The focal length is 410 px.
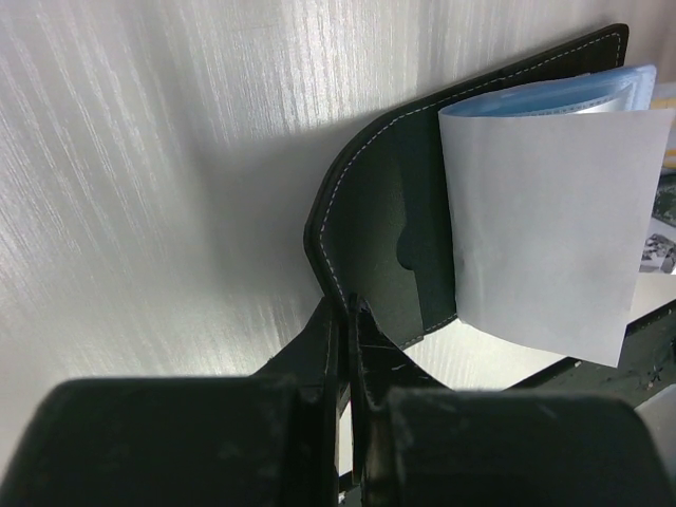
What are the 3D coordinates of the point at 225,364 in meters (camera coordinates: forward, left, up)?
(0.145, 0.042, -0.039)

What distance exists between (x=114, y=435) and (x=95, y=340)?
0.105 metres

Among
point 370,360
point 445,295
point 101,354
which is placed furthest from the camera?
point 445,295

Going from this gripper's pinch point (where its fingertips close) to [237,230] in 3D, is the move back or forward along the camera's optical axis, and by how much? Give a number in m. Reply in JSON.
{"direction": "back", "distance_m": 0.026}

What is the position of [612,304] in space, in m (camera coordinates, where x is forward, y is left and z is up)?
(0.133, -0.087, -0.016)

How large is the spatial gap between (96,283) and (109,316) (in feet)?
0.038

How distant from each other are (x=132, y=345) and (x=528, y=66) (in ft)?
0.519

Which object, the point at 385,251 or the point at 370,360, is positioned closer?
the point at 370,360

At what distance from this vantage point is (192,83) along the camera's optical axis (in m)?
0.100

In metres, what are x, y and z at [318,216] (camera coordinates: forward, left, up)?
(0.130, 0.008, 0.012)

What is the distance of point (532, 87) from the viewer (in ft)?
0.427

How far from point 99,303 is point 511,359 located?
21.3 cm

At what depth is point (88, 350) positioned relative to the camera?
0.393ft

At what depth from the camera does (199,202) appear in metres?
0.114

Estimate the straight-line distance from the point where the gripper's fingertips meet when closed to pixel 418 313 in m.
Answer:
0.037

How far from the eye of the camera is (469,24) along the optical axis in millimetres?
126

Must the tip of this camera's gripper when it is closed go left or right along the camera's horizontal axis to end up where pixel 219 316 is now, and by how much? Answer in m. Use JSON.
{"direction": "left", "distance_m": 0.042}

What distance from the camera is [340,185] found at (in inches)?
4.98

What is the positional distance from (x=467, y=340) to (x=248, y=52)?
166 mm

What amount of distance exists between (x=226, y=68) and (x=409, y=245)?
8.4 cm

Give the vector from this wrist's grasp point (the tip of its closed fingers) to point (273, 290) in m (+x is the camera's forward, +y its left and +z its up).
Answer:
(-0.009, 0.025, 0.007)

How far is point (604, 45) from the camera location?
150mm

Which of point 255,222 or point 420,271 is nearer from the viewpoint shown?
point 255,222

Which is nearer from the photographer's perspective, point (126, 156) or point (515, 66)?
point (126, 156)

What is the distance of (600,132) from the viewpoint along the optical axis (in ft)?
0.365

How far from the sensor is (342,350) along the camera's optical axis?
9.9cm

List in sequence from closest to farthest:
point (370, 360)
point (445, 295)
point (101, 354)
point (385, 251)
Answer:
point (370, 360)
point (101, 354)
point (385, 251)
point (445, 295)
